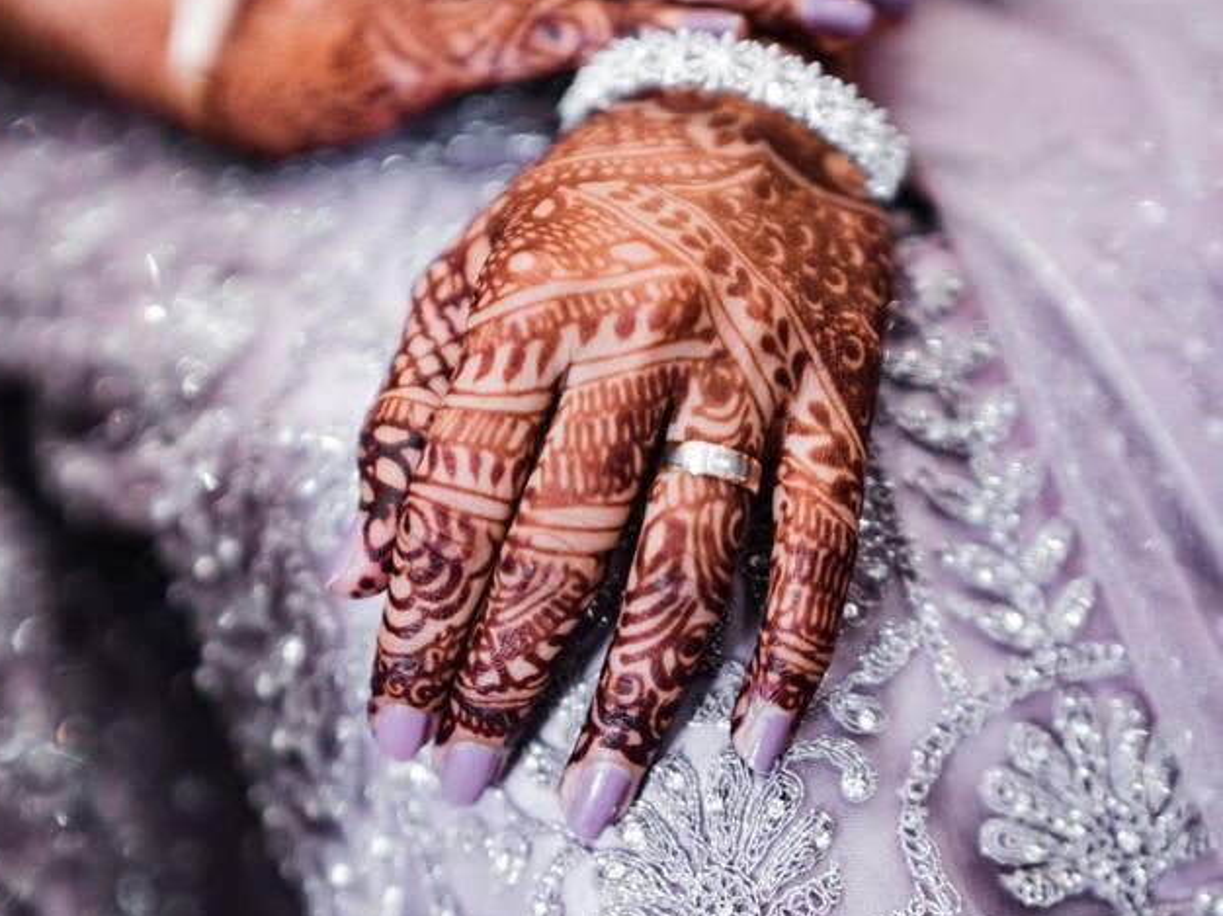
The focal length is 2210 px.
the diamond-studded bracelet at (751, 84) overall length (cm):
6.4
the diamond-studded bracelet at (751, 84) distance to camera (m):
0.437
